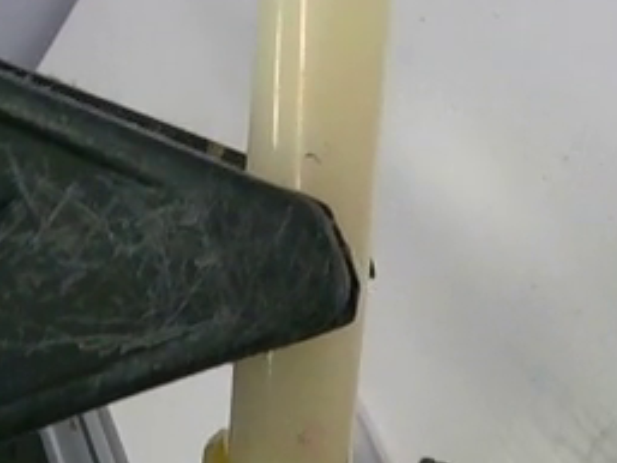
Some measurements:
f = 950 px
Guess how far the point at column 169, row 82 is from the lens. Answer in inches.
Approximately 19.4 in.
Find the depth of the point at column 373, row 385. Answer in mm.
Around 342 mm.
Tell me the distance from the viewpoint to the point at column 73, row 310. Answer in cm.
9.6 cm.
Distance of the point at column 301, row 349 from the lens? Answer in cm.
Depth: 10.4 cm.
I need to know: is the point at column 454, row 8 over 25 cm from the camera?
yes
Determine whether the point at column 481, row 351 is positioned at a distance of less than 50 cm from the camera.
yes
